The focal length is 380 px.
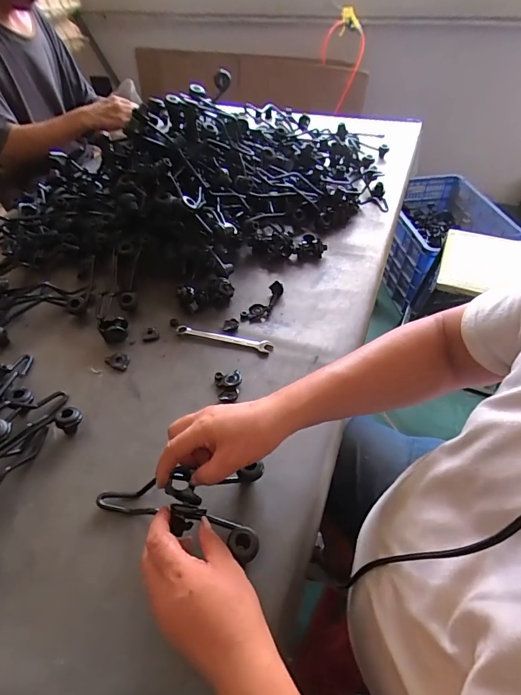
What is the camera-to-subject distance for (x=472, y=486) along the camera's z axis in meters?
0.303

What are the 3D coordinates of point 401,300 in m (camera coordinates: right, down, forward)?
(0.645, -0.216, 1.741)

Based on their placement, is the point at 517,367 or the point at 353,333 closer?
the point at 517,367

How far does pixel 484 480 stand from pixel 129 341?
0.539 meters

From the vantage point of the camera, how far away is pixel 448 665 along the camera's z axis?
0.284 meters

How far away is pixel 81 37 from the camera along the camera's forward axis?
189.8 cm

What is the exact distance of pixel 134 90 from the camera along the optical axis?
215.6 centimetres

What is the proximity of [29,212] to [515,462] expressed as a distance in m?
0.990

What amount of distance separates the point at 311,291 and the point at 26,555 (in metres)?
0.574

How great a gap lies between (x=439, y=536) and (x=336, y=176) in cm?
86.8

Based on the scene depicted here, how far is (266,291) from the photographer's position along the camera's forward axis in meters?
0.724

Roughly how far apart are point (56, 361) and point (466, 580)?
60.6cm

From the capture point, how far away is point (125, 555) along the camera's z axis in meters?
0.413

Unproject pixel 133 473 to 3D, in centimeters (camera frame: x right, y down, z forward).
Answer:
(-16.1, 16.0, 48.2)

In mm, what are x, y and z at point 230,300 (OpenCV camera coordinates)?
(-55, -87, 707)

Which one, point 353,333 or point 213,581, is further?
point 353,333

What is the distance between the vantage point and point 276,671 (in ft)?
0.962

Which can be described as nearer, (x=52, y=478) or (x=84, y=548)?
(x=84, y=548)

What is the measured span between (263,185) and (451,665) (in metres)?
0.837

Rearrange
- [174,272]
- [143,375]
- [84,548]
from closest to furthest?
[84,548], [143,375], [174,272]

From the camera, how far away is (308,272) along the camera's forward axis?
772 millimetres

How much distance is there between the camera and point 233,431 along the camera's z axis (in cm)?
37.7

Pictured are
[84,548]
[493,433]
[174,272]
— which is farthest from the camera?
[174,272]
